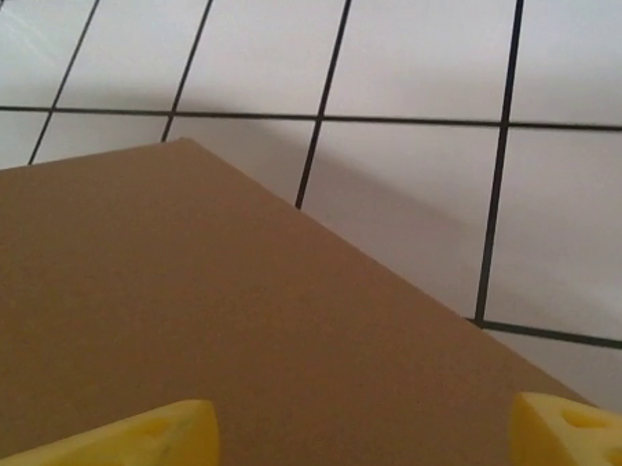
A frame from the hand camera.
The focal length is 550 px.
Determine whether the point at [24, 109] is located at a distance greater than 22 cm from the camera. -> Yes.
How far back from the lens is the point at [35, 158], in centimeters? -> 37.1 cm.
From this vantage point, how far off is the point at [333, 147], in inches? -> 11.5 in.
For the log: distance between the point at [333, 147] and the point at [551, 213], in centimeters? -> 11.6 cm.
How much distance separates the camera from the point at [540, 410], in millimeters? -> 80 mm.
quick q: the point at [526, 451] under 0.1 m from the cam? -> Yes.
